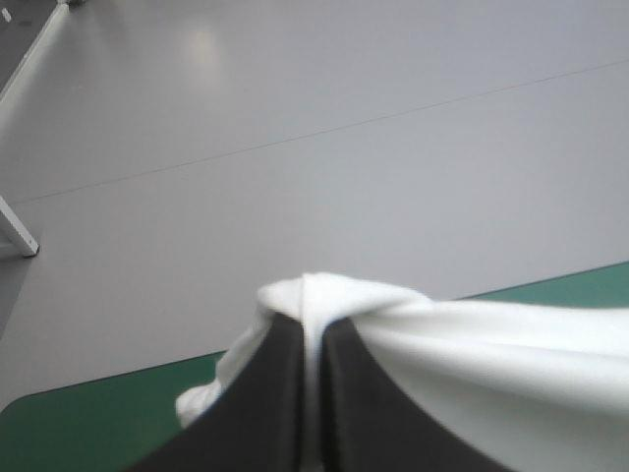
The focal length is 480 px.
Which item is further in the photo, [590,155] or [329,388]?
[590,155]

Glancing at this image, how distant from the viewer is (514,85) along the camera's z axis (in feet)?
3.024

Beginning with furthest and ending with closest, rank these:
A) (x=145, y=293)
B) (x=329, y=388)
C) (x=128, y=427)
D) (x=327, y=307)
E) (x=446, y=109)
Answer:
(x=446, y=109) → (x=145, y=293) → (x=128, y=427) → (x=327, y=307) → (x=329, y=388)

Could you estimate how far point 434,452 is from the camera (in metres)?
0.062

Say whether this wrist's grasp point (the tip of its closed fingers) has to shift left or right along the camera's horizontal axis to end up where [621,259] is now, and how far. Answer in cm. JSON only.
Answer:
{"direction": "right", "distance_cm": 37.5}

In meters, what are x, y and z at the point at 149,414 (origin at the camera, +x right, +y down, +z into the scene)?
(-0.179, 0.226, 0.546)

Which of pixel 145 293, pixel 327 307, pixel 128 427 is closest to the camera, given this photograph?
pixel 327 307

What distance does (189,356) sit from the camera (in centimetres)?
59.1

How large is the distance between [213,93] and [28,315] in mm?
605

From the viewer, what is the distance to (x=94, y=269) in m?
0.732

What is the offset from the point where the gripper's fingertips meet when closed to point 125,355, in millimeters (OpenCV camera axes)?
(-231, 147, 488)

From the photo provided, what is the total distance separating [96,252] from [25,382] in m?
0.216

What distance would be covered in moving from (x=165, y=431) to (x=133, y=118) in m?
0.734

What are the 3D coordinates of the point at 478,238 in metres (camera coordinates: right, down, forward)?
(0.225, 0.036, 0.656)

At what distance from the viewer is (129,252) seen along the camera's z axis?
2.457 feet

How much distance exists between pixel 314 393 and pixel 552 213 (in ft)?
2.127

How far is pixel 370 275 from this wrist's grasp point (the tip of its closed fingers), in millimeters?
525

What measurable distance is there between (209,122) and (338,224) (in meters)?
0.430

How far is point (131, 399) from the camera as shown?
564mm

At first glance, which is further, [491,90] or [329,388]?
[491,90]

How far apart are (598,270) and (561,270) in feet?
0.134

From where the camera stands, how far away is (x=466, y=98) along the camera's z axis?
2.998 feet

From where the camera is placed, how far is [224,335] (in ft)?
1.984

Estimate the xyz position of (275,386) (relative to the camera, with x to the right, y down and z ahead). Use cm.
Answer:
(-0.6, 2.9, 8.0)

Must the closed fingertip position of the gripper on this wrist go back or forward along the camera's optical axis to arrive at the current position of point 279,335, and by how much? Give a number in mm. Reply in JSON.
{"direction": "back", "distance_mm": 22}

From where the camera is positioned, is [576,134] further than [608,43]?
No

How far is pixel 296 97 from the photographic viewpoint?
3.348 feet
